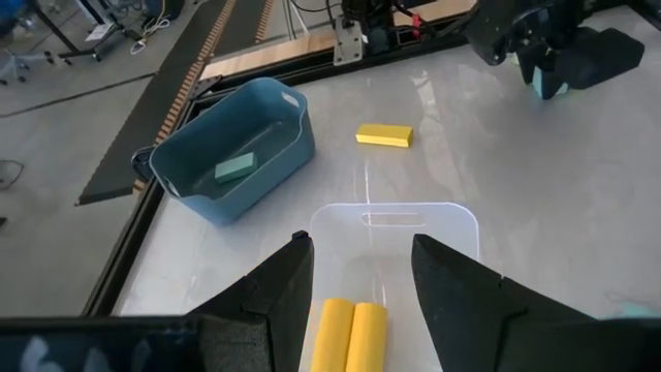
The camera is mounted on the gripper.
Operator: how far left-right is the yellow block seen at (375, 133) relative to the hand
Use cm.
Robot: right by 4.5 cm
Operator: Please estimate how far the yellow block seen at (375, 133) lies ahead of the gripper tips along its pointing axis. Use cm.
Robot: ~35.1 cm
